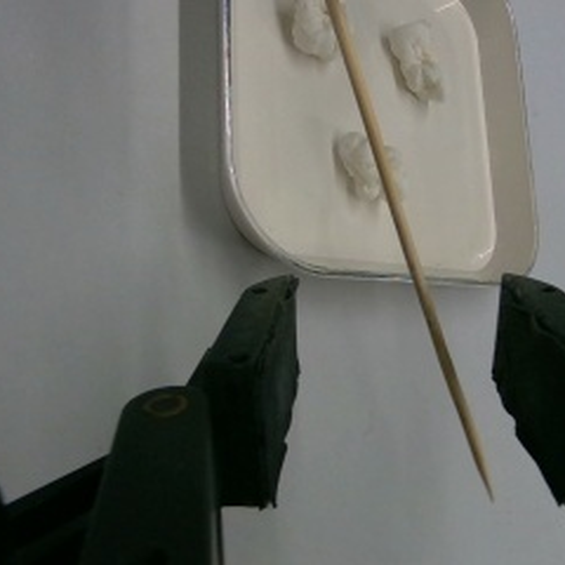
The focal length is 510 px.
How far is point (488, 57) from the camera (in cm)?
24.3
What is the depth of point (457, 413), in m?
0.203
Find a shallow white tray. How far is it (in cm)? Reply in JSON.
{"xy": [302, 217], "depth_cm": 16.4}
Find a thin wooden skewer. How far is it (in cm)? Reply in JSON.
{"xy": [382, 154], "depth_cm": 17.1}
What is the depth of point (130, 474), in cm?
5.5
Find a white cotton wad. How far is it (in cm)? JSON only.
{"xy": [316, 41], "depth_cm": 16.4}
